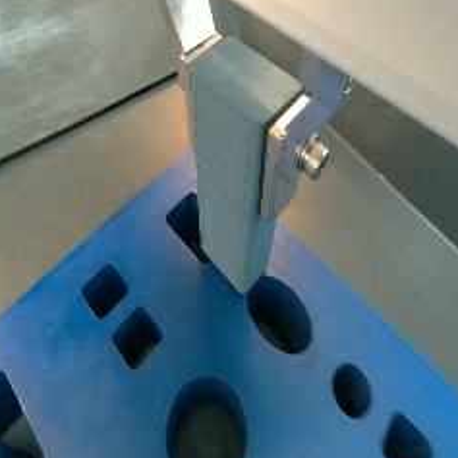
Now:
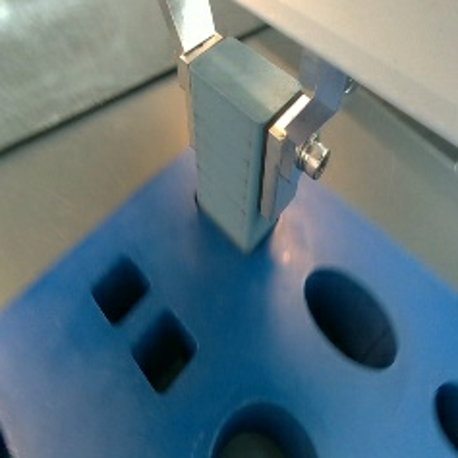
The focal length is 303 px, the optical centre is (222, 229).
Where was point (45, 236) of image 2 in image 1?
[36, 243]
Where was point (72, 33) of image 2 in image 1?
[57, 59]
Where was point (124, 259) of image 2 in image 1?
[106, 268]
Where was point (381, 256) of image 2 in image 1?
[304, 266]
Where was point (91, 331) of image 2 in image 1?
[81, 324]
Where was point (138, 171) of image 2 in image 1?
[117, 185]
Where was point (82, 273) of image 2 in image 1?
[72, 278]
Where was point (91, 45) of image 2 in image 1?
[75, 69]
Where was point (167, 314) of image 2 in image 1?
[140, 310]
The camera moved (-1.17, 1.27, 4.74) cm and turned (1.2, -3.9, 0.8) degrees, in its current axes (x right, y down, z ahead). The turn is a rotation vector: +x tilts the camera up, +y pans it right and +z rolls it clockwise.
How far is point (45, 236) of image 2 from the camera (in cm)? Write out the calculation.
Match in image 1: (36, 243)
Lens distortion: small
Corrected for the turn = (36, 243) rotated by (-1.2, 3.9, -0.8) degrees = (63, 251)
Disparity in x = 63 - 45 = 18 px
Pixels from centre = 63 - 222 = -159 px
Depth = (focal length · move right - pixels from centre · move ahead) / disparity = (303 · (-1.17) - (-159) · 4.74) / 18 = (-354.51 - (-753.66)) / 18 = 399.15 / 18 = 22.2 cm
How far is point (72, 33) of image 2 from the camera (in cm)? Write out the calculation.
Match in image 1: (57, 59)
Lens distortion: small, but non-square pixels can throw off triangulation
Depth ≈ 27.8 cm
